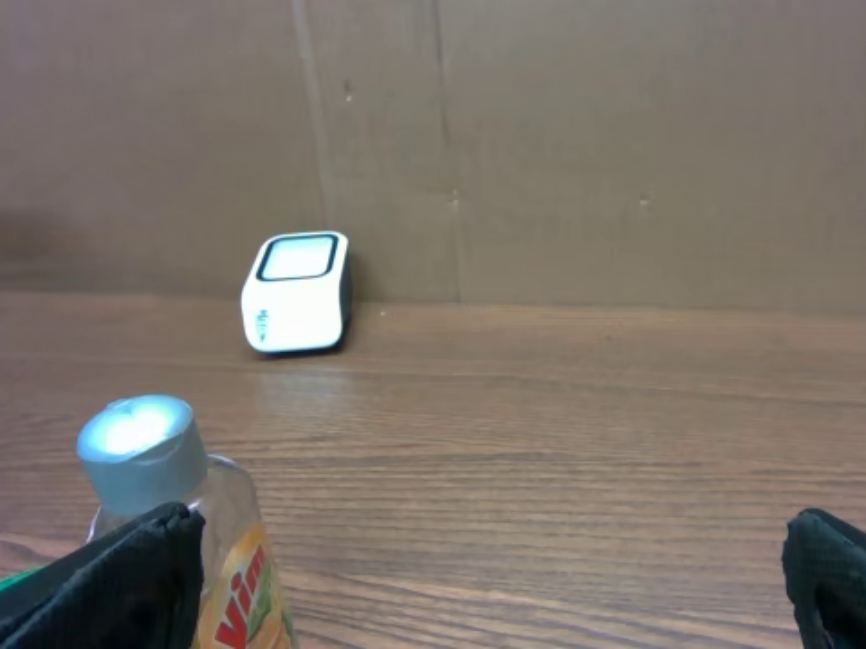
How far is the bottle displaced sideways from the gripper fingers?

left 10.4 centimeters

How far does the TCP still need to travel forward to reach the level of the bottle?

6.4 centimeters

